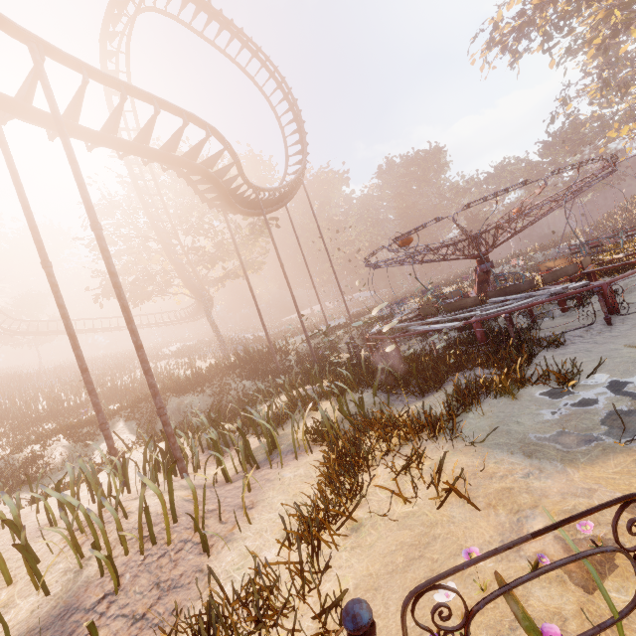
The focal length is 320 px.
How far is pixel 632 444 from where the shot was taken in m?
3.55

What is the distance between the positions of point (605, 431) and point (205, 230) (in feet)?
79.5

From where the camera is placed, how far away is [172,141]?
983 cm

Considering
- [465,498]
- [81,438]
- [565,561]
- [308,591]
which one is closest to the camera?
[565,561]

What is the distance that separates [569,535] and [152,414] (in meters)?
15.0

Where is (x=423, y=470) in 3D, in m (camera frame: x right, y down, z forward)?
(1.46, 2.10, 4.39)

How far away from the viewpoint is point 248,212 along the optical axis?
16.8m

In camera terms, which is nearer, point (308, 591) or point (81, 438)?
point (308, 591)

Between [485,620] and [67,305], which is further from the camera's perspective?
[67,305]

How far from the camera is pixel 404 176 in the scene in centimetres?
6588

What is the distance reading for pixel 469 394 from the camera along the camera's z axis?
6195mm

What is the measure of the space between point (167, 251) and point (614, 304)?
24.8 m

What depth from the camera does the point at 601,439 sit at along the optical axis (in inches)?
150

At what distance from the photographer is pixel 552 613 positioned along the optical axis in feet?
7.31

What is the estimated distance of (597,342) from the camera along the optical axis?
680cm

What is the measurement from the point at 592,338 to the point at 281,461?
7.30 m

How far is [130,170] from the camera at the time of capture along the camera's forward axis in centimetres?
1952

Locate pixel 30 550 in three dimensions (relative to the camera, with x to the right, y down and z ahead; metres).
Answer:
(-4.17, 3.36, 4.61)

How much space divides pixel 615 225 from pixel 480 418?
41.0 meters

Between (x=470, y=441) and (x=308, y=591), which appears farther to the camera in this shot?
(x=470, y=441)

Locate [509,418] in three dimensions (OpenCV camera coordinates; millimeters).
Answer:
(2973, 1567, 4941)

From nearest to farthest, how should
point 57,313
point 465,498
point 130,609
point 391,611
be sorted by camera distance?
point 391,611, point 465,498, point 130,609, point 57,313

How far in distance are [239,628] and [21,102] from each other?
10.1 meters
